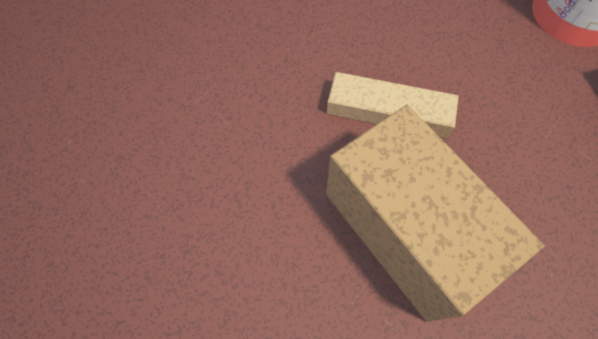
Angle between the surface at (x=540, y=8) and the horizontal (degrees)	90
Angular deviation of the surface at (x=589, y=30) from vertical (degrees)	1
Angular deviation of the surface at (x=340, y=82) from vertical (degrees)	90
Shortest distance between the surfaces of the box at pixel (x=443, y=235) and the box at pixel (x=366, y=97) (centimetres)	1.7
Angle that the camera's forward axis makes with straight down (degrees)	23
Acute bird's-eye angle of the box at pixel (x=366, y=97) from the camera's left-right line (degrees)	14
